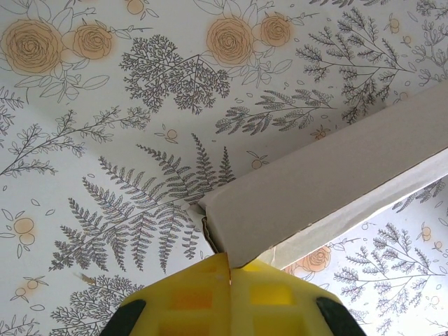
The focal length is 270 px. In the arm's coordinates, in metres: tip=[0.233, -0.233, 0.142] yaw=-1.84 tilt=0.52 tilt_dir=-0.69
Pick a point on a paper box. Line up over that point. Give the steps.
Paper box: pixel (285, 209)
Going straight down, the gripper lands at: (193, 214)
Offset right in the picture: about 0.017 m
Offset up in the picture: about 0.019 m
Picture right, in the arm's axes = (cos(yaw), sin(yaw)) = (cos(-1.84), sin(-1.84)) = (-0.266, -0.964)
Picture up, in the arm's axes = (-sin(yaw), cos(yaw)) = (0.964, -0.266)
Move = offset right * picture right + offset up * picture up = 0.017 * (-0.266, -0.964) + 0.019 * (0.964, -0.266) = (0.014, -0.021) m
Target = tip + move = (0.233, -0.233) + (0.014, -0.021) = (0.247, -0.254) m
Length of the move = sqrt(0.014^2 + (-0.021)^2) = 0.025 m
Lined up before moving (within 0.02 m)? 0.025 >= 0.02, so no
